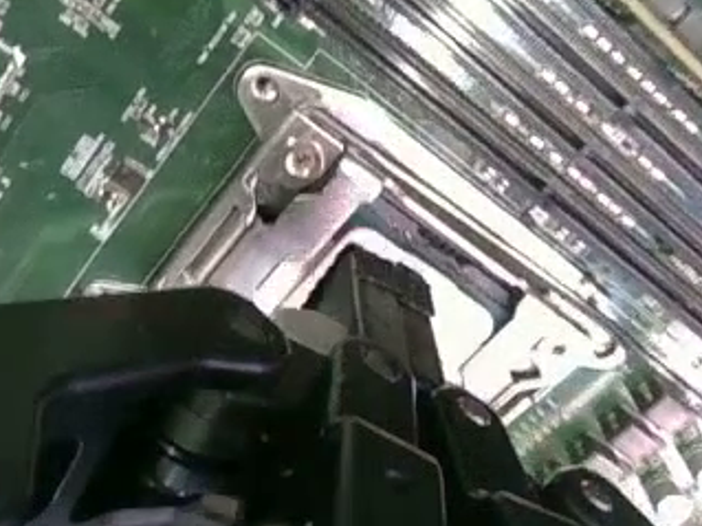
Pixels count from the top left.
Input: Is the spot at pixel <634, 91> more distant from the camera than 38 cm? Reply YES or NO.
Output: NO
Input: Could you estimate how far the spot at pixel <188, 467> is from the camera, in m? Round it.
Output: 0.11 m
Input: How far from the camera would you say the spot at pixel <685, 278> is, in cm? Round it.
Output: 19 cm
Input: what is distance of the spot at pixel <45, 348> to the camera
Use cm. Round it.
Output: 9 cm
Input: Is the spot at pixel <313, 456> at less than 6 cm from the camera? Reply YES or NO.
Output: NO
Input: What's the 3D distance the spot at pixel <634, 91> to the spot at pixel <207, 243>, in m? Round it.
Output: 0.09 m
